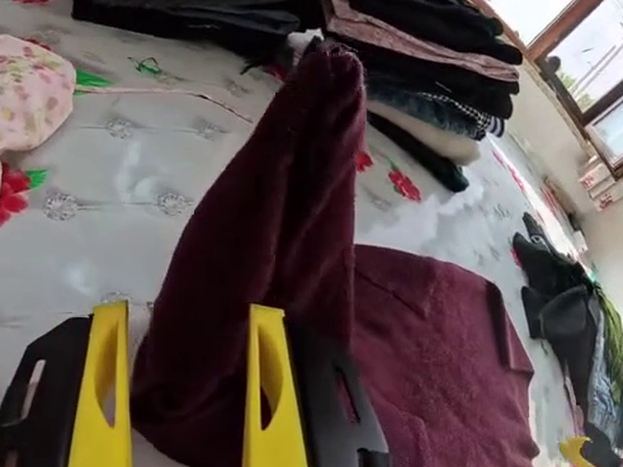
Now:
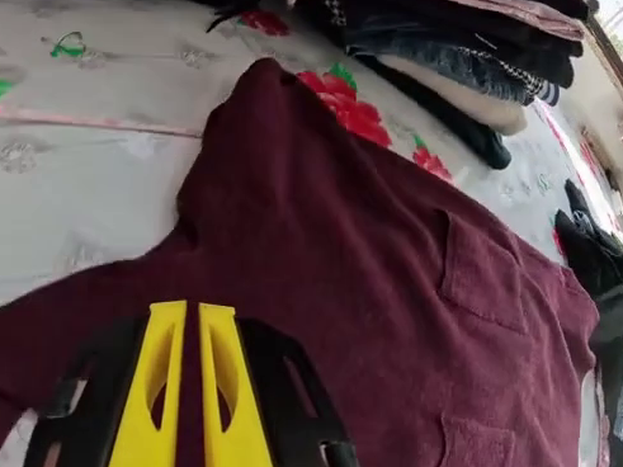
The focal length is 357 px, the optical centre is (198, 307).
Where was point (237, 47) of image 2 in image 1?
[262, 87]
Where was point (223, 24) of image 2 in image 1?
[252, 70]
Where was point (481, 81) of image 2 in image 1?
[441, 120]
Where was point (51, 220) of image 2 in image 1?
[147, 171]
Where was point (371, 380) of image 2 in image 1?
[371, 310]
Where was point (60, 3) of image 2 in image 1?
[136, 35]
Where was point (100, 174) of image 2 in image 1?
[180, 150]
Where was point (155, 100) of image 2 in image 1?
[212, 112]
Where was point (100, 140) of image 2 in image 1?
[178, 129]
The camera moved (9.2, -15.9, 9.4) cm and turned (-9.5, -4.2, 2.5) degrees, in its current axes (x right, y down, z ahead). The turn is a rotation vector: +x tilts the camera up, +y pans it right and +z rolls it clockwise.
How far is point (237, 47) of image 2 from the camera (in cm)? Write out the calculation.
Same point in image 1: (262, 87)
Lens distortion: too large to triangulate
Estimated depth ≈ 43.0 cm
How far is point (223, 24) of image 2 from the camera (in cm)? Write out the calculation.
Same point in image 1: (252, 70)
Lens distortion: too large to triangulate
Estimated depth ≈ 43.7 cm
